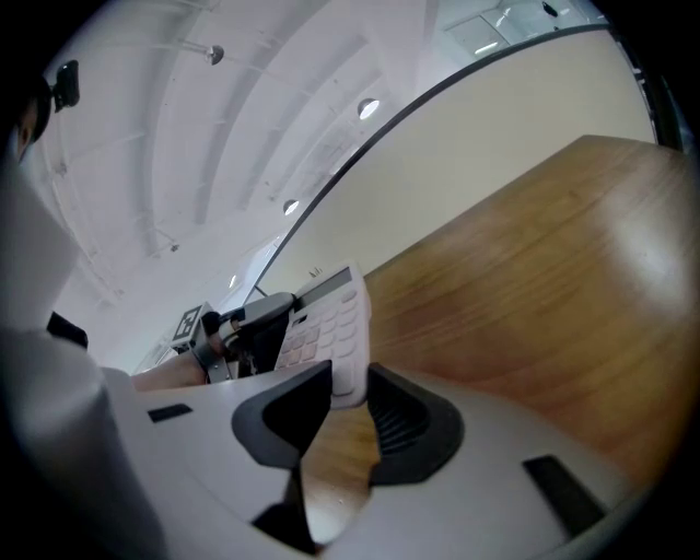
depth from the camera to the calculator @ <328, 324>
5.4 inches
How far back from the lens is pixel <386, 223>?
16.1 inches
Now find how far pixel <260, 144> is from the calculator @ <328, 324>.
173.3 inches
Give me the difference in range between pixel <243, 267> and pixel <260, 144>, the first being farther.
57.2 inches
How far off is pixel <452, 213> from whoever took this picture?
13.6 inches
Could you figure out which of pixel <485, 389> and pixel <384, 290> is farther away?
Pixel <384, 290>
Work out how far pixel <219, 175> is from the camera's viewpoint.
99.4 inches
